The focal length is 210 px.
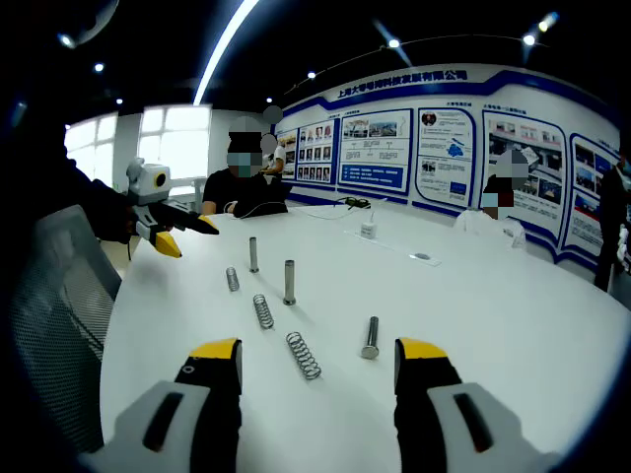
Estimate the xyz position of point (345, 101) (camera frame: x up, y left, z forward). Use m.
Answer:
(2.166, -0.403, 2.595)

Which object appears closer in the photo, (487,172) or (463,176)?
(487,172)

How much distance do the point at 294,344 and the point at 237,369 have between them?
11.5cm

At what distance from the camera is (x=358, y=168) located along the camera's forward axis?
2.687 meters

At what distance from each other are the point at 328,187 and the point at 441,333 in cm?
319.6

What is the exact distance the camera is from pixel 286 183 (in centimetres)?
421.7

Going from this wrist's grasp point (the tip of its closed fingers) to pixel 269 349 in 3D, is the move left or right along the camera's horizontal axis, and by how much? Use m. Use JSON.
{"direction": "left", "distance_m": 0.052}

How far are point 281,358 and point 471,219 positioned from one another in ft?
4.264

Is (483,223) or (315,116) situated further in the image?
(315,116)

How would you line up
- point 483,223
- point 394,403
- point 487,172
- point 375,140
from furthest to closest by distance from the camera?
1. point 375,140
2. point 487,172
3. point 483,223
4. point 394,403

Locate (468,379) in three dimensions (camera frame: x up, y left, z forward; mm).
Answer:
(-132, -145, 128)

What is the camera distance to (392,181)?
231.3 cm

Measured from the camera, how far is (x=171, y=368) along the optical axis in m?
0.127

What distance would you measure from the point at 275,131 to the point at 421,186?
12.427 feet

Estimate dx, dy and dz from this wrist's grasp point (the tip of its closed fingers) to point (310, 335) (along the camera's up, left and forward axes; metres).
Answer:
(-0.035, 0.013, 0.078)

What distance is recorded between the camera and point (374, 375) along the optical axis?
152 mm

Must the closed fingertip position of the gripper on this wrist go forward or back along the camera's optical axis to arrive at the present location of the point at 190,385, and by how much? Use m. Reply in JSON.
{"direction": "back", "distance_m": 0.071}

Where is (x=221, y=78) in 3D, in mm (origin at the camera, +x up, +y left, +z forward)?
(3160, 1865, 2684)

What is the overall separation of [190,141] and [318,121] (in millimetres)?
2820

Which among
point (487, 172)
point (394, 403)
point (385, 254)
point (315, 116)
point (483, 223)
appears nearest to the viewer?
point (394, 403)

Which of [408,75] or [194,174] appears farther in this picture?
[194,174]

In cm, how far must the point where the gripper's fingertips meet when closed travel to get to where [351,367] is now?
6.8

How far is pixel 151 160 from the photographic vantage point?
3.042 m

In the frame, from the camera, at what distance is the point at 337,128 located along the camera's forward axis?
111.79 inches

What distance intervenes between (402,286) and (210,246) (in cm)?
40.0

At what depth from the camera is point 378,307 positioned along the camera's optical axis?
25.7 centimetres

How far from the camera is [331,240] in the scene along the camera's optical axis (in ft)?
1.700
